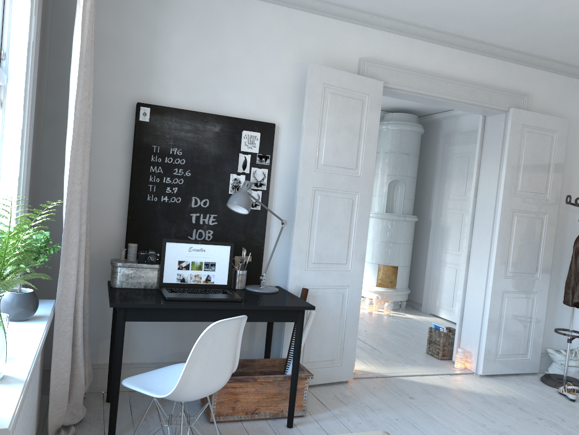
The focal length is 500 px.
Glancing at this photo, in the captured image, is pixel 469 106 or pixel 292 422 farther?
pixel 469 106

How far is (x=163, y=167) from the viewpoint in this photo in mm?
3318

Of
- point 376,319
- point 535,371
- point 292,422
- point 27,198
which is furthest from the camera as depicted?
point 376,319

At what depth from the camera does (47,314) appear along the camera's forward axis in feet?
7.49

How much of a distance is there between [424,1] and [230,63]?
140 cm

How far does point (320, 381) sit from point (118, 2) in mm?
2974

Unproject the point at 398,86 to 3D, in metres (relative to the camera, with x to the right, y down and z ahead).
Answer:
(0.85, -1.10, 3.93)

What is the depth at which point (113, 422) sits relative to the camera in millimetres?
2672

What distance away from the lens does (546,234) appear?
453 cm

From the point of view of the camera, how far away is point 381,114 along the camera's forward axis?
23.9 ft

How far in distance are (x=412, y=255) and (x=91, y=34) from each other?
5995 millimetres

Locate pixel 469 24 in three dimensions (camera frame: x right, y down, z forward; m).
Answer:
(1.35, -1.52, 3.77)

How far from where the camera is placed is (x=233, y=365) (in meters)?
2.44

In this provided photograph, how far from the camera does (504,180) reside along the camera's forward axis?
170 inches

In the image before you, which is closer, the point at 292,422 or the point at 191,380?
the point at 191,380

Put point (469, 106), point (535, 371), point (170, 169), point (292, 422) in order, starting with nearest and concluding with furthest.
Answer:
point (292, 422) < point (170, 169) < point (469, 106) < point (535, 371)

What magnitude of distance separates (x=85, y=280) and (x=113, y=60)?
141 cm

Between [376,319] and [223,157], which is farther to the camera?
[376,319]

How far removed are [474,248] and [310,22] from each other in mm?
2478

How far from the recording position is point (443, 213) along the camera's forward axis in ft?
22.5

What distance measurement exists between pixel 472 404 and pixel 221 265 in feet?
7.11

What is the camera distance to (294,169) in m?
3.71

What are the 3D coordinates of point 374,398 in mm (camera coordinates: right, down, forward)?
(618, 1253, 3663)
